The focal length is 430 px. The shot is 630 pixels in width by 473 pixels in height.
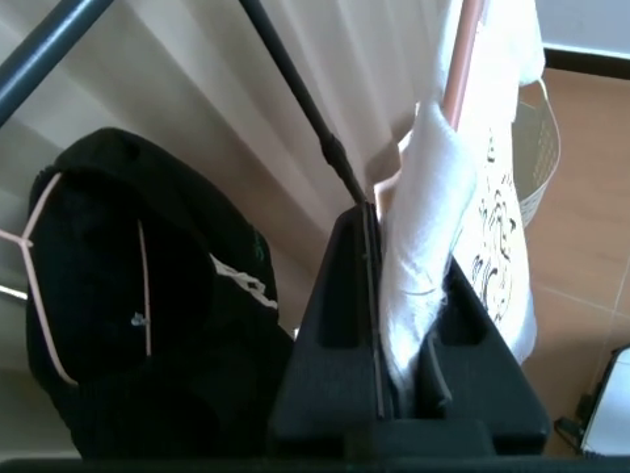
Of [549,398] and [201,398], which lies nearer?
[201,398]

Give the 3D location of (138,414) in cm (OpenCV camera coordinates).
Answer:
(-13.9, 14.1, 34.8)

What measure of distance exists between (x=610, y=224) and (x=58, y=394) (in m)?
1.38

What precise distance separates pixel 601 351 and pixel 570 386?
0.13m

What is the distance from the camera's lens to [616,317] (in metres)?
1.08

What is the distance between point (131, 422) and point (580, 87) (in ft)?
5.48

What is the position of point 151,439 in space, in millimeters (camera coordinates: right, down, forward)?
(-133, 167, 359)

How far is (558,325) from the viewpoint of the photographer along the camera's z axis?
44.55 inches

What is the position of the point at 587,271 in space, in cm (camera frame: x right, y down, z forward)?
(78.6, 10.0, 115.8)

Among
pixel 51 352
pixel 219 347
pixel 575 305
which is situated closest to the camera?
pixel 51 352

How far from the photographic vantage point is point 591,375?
104.9 cm

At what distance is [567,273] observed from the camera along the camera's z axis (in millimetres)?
1179

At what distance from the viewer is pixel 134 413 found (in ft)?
1.13

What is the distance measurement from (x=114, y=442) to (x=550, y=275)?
3.978 feet

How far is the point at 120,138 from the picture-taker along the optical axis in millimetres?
484

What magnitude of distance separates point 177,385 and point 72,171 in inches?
8.95

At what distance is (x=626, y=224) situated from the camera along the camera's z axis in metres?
1.17

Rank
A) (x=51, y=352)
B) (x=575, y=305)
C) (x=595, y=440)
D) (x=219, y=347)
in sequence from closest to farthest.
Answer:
(x=51, y=352)
(x=219, y=347)
(x=595, y=440)
(x=575, y=305)

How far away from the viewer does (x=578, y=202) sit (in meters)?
1.25

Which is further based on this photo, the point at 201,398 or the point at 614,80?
the point at 614,80

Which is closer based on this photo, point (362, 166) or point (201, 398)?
point (201, 398)

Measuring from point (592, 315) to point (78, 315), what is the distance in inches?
47.90

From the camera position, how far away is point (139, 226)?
47.3 cm
